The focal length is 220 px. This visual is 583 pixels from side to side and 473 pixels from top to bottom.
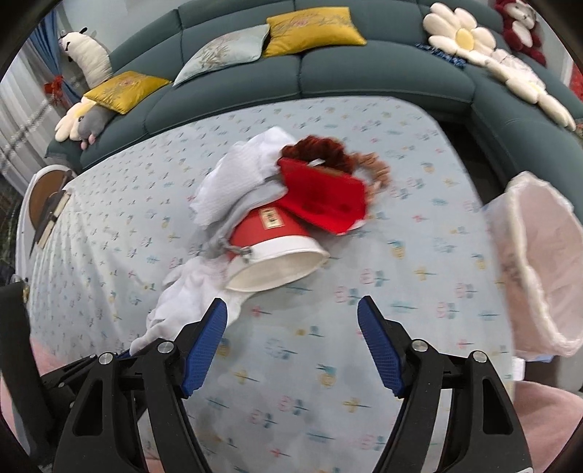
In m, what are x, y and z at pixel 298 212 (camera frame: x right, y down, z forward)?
(0.005, -0.030, 0.205)

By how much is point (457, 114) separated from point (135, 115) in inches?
56.62

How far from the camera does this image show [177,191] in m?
0.31

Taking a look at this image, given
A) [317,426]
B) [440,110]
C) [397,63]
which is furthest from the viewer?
[440,110]

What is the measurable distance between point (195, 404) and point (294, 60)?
3.313 ft

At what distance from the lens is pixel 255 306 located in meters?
0.20

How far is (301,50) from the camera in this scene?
0.68m

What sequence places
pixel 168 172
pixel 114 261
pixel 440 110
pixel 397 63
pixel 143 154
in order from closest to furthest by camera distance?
pixel 114 261
pixel 168 172
pixel 143 154
pixel 397 63
pixel 440 110

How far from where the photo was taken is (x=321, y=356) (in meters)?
0.17

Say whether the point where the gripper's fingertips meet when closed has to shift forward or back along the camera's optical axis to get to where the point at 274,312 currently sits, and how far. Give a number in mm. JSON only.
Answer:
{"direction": "forward", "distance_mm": 67}

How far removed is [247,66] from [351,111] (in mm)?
641

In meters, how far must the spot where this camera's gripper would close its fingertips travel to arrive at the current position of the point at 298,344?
0.07

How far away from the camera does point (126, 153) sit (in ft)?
1.45

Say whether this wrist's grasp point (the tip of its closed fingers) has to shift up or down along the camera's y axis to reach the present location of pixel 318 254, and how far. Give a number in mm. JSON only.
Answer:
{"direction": "up", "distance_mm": 28}

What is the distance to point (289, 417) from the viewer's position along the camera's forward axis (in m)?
0.15

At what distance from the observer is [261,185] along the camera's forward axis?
0.707ft

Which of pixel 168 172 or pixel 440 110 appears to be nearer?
pixel 168 172

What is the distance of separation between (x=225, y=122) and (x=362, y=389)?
46.5cm

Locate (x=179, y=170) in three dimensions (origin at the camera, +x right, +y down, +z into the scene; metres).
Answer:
(-0.193, -0.127, 0.335)

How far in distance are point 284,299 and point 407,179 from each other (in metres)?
0.20

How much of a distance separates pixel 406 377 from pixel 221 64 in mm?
1062

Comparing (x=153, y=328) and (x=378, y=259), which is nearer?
(x=153, y=328)

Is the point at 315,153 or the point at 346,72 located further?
the point at 346,72

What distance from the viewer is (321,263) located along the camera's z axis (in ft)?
0.66

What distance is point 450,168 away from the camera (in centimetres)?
23.7

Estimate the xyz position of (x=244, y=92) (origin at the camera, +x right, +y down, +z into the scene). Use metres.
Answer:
(-0.172, -0.545, 0.662)

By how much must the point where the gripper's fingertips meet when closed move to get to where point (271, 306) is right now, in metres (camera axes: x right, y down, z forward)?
(-0.020, 0.020, 0.070)
